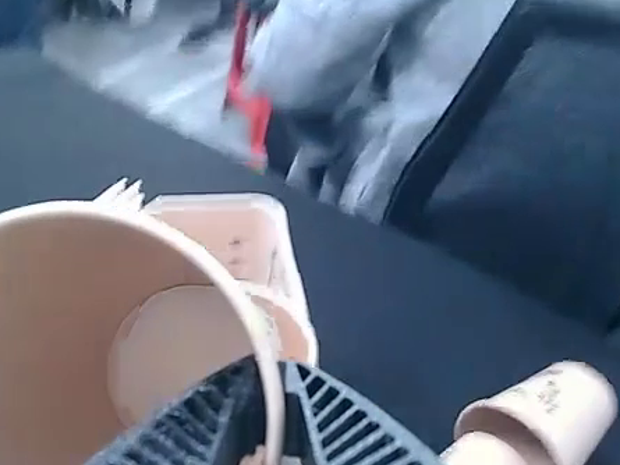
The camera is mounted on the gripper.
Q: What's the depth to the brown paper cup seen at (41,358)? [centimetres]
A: Roughly 16.2 cm
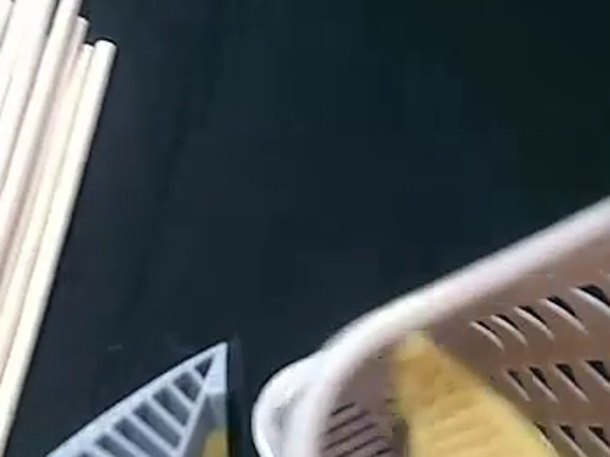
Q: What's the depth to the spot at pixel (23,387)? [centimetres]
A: Roughly 22.3 cm
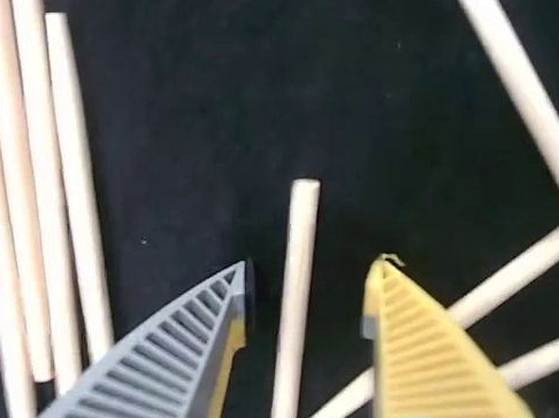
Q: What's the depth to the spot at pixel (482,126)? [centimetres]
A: Roughly 11.9 cm
